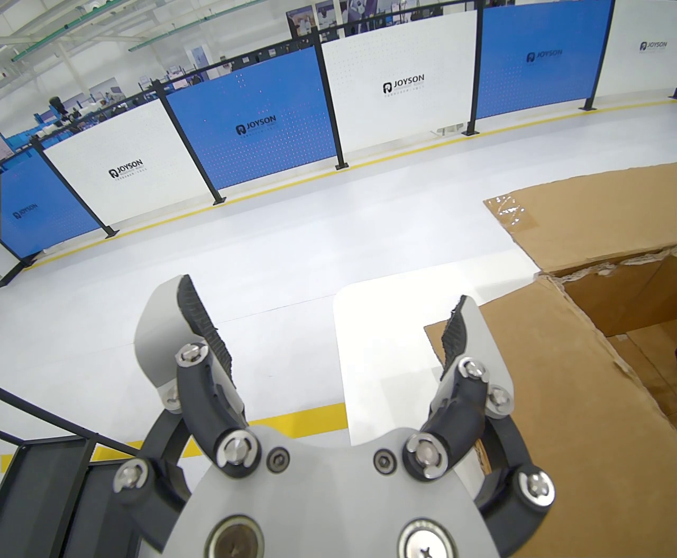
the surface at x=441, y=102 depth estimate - 245.3 cm.
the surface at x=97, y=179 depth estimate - 253.2 cm.
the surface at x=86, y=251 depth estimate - 274.9 cm.
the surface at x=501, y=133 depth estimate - 258.6 cm.
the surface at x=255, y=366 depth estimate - 129.0 cm.
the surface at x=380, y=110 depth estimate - 245.3 cm.
